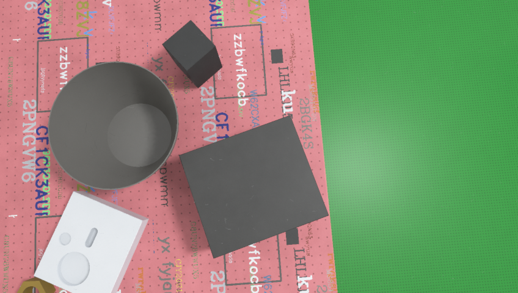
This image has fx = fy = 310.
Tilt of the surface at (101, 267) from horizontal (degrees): 0
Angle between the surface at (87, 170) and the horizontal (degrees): 71
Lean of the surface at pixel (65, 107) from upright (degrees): 16
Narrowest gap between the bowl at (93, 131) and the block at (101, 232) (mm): 38
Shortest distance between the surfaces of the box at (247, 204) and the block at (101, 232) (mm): 73
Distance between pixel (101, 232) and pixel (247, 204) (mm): 182
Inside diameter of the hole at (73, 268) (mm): 38
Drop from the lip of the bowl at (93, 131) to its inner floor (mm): 71
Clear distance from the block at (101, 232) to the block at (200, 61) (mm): 176
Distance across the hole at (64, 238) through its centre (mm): 15
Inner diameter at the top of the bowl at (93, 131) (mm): 135
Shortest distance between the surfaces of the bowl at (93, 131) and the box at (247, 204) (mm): 8
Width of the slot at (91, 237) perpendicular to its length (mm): 9
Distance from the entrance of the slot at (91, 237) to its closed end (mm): 9
